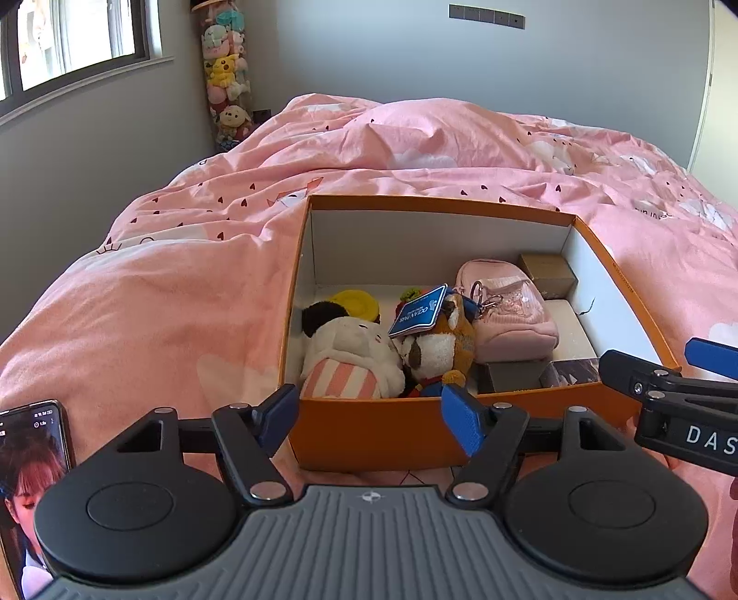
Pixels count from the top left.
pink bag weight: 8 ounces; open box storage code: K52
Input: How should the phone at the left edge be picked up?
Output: Gently by its edges, without pressing the screen.
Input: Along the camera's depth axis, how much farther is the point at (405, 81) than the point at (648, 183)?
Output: 38.0 in
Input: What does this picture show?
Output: An open orange-edged box holding plush toys, a small pink bag and some little boxes sits on a bed with pink bedding, with black gripper parts in the foreground.
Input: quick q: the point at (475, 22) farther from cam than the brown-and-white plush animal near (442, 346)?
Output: yep
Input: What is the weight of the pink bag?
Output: 8 ounces
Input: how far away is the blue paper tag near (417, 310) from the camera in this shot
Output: 10.3 in
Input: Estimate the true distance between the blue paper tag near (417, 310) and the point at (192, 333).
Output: 6.9 in
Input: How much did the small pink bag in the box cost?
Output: Can't tell from the photo.
